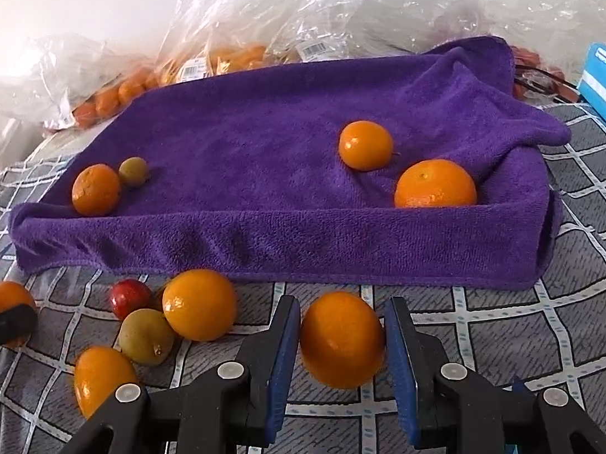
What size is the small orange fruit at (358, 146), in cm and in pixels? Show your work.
Physical size ~ 3.3 cm
Endpoints: (338, 146), (393, 146)
Size in pixels = 393 - 338 = 55 px
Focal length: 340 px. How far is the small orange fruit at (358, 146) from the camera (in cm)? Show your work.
Depth = focal length * physical size / size in pixels = 340 * 3.3 / 55 = 20.4 cm
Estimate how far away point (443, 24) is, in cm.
28.3
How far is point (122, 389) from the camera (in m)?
0.063
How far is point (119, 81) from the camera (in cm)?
38.4
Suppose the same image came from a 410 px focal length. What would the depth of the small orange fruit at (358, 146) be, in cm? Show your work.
Depth = focal length * physical size / size in pixels = 410 * 3.3 / 55 = 24.6 cm
